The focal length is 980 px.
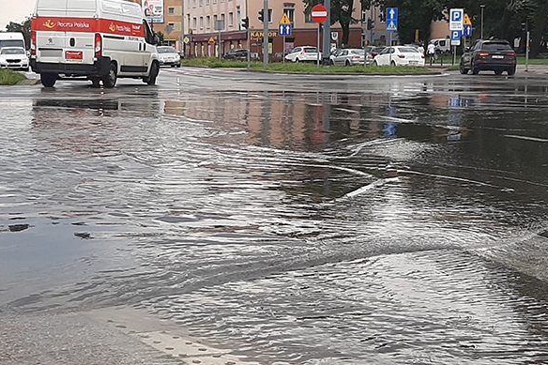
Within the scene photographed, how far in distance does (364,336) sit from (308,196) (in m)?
3.76

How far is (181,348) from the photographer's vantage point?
4.06m

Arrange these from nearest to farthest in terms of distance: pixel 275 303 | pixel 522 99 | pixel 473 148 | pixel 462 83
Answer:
pixel 275 303
pixel 473 148
pixel 522 99
pixel 462 83

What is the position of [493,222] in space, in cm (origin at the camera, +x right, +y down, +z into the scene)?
(151, 28, 683)

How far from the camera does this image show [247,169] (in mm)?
9644

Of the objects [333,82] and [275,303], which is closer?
[275,303]

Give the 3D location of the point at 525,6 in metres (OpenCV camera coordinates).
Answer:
(20.24, -14.24, 79.31)

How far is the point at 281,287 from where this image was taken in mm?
5051

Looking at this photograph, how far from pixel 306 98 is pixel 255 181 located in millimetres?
14140

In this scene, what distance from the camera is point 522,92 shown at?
88.4 ft

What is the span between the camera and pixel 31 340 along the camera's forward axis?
414 centimetres

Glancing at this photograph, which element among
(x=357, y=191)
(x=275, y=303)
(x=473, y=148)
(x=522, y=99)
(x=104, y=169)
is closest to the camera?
(x=275, y=303)

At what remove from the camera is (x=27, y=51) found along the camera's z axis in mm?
63902

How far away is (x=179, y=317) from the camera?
4.52m

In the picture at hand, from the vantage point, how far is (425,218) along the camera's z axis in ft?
22.8

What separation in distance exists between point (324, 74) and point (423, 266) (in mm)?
42768

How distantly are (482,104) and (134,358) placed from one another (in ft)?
57.8

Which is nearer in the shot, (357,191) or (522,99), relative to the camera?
(357,191)

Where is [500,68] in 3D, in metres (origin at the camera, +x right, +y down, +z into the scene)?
(10.92, -5.48, 47.43)

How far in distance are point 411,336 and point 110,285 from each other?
166 centimetres

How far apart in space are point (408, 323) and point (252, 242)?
6.19 feet

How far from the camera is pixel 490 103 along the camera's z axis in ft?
68.9
